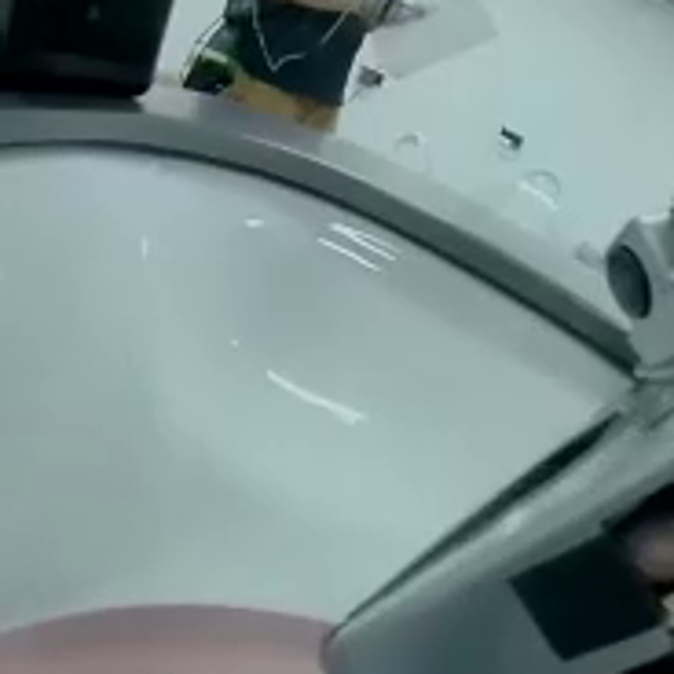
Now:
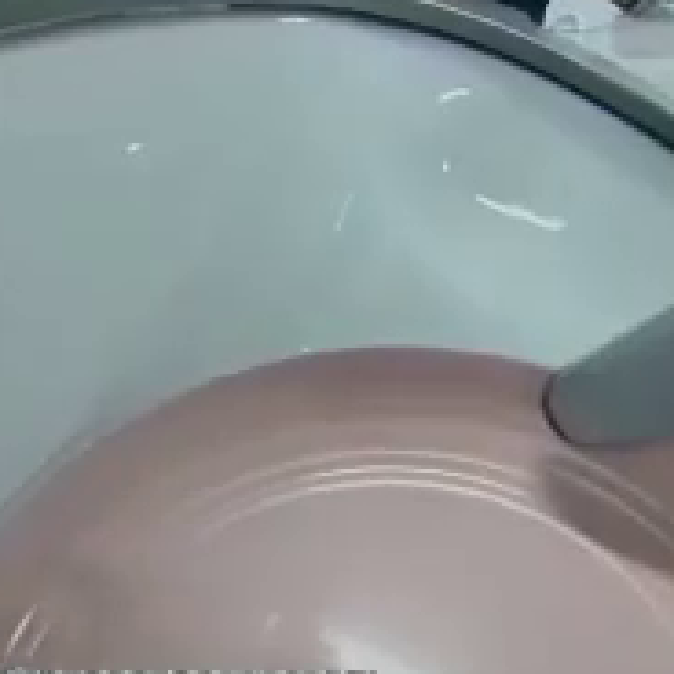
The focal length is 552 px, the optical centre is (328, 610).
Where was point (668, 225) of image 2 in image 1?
[491, 379]
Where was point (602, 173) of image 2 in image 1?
[408, 324]
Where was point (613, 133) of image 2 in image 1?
[420, 275]
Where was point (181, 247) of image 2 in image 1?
out of view
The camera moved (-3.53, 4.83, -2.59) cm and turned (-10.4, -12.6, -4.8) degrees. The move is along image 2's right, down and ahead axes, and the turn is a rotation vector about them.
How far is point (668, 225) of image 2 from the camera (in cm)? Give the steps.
In image 1: (491, 379)
Lens distortion: too large to triangulate
Depth by eye ~ 16.9 cm
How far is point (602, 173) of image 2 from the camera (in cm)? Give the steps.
In image 1: (408, 324)
Lens distortion: too large to triangulate
Depth by eye ~ 17.0 cm
